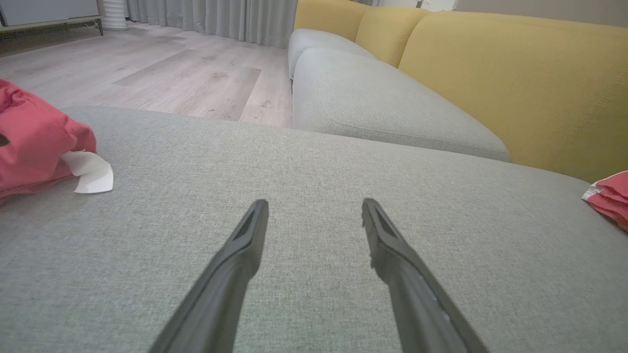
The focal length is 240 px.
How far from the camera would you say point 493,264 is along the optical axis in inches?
7.84

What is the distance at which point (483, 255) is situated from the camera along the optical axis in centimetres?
20.4

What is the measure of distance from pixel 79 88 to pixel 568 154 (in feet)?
6.428

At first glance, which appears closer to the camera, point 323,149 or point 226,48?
point 323,149

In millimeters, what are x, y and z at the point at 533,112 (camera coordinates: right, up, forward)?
(599, 206, 634)

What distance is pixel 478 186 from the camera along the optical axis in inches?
12.05

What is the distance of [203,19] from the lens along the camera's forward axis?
2952 millimetres

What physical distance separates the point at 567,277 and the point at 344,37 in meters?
2.467

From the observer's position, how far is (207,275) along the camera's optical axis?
68 mm

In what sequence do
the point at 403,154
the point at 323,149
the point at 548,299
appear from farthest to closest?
the point at 403,154 > the point at 323,149 > the point at 548,299

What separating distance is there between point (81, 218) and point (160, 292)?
0.293 ft

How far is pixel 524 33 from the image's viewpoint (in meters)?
0.700

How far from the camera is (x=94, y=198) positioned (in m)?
0.179

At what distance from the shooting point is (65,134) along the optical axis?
162mm

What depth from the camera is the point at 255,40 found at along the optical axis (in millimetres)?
3153

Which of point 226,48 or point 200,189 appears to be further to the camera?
point 226,48

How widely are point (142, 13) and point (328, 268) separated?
13.375 feet

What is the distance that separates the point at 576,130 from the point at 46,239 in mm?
919

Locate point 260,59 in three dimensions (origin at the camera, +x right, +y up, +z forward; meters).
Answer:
(-0.542, 1.295, 2.403)

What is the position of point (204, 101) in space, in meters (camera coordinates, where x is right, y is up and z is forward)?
(-0.607, 0.477, 1.312)

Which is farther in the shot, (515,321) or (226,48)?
(226,48)

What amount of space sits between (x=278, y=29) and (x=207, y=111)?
8.309 feet

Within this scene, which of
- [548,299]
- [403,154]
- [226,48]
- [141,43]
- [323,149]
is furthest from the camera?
[226,48]
